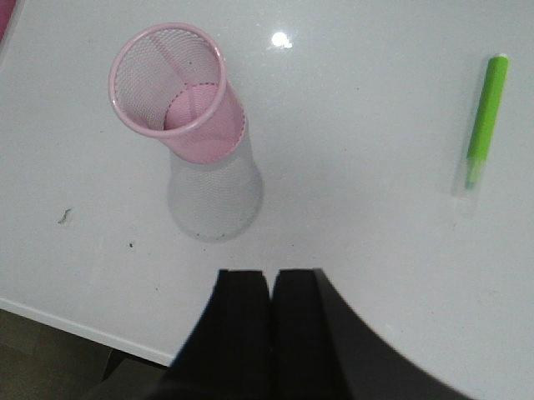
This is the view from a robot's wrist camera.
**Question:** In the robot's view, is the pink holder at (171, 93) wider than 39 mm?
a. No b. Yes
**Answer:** b

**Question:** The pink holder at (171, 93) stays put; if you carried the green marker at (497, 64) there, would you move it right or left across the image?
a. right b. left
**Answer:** b

